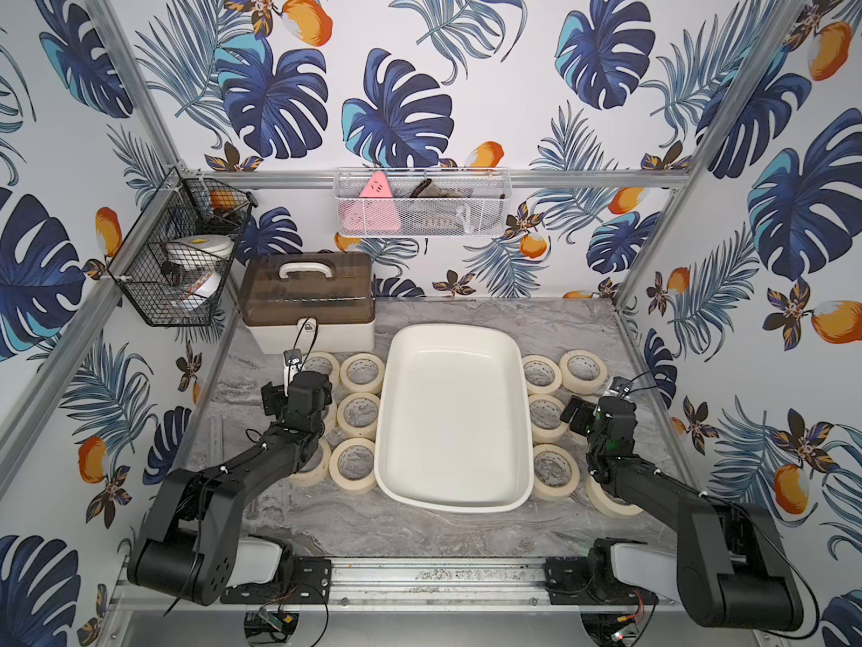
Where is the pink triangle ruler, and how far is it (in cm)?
(375, 212), 88.6 cm
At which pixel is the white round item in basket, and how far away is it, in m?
(196, 252), 0.804 m
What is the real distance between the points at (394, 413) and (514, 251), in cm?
56.6
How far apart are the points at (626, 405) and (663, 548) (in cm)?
33.0
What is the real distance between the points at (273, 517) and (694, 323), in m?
1.050
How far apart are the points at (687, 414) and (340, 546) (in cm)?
86.5
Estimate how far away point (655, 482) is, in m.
0.573
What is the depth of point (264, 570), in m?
0.618
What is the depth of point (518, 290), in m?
1.253
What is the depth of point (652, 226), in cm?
106.2
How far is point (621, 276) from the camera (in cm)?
119.4
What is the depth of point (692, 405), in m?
0.962
